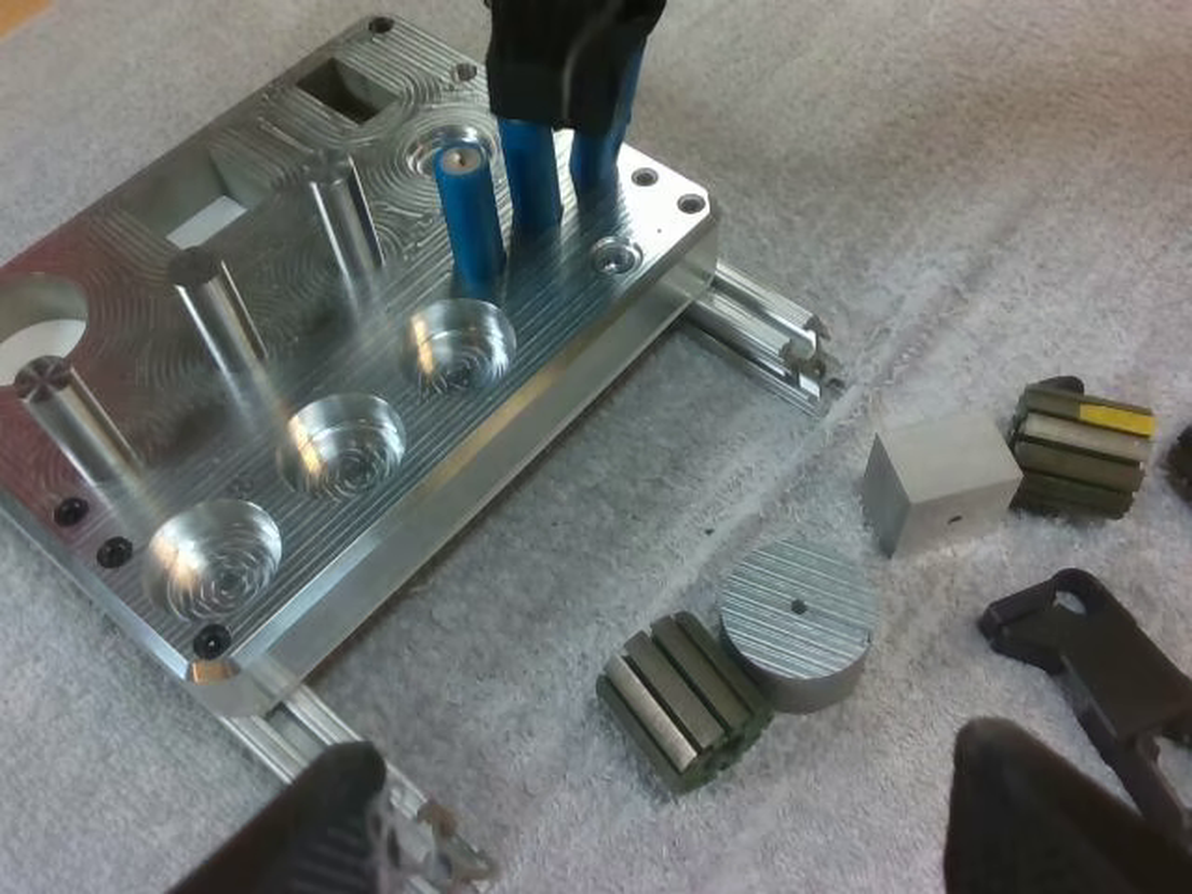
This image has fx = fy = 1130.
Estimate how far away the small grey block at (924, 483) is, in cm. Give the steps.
True size: about 5.1 cm
Opposite edges: (864, 499), (1014, 461)
Apparent size = sqrt((1014 - 864)^2 + (499 - 461)^2) = 155 px
Distance from the camera = focal length * true size / apparent size = 1130 * 5.1 / 155 = 37.2 cm
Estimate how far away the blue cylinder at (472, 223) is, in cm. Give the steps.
True size: about 4.8 cm
Opposite edges: (456, 142), (485, 283)
Apparent size = sqrt((485 - 456)^2 + (283 - 142)^2) = 144 px
Distance from the camera = focal length * true size / apparent size = 1130 * 4.8 / 144 = 37.7 cm
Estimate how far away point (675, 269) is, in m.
0.399
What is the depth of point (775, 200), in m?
0.479
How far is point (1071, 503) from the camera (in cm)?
37.8
